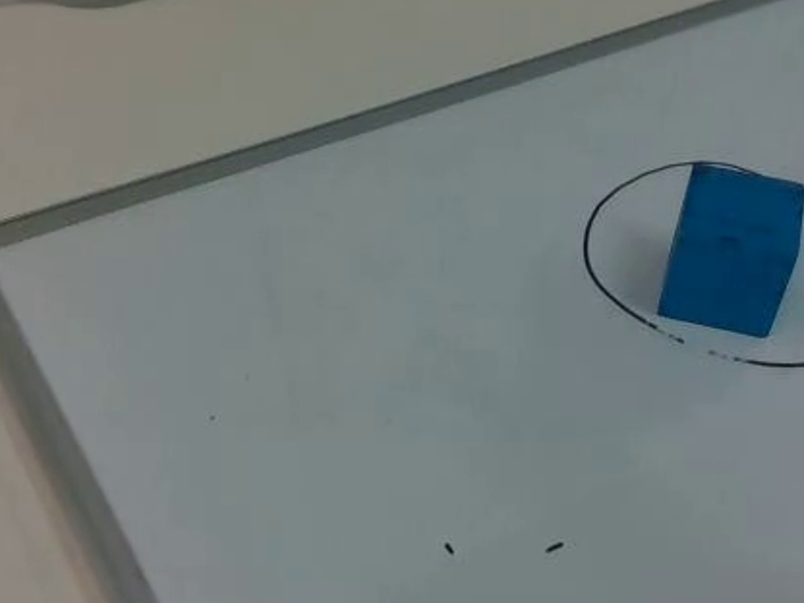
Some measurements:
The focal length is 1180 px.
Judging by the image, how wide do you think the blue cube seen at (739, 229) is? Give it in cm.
Looks like 4.9 centimetres.
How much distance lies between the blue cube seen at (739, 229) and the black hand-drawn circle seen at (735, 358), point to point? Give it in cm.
5.8 centimetres or so.
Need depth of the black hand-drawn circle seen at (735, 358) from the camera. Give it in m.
0.522 metres.
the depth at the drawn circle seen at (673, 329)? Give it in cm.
That's 53.3 centimetres.
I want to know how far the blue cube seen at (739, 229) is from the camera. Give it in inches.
Somewhere near 19.7 inches.
